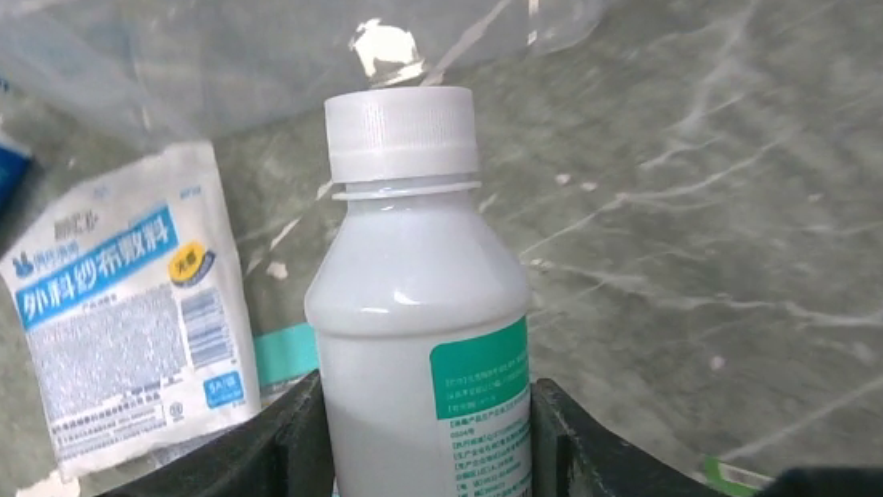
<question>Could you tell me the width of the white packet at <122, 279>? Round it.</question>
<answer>~9 cm</answer>
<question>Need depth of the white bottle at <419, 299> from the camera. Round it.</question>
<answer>~11 cm</answer>
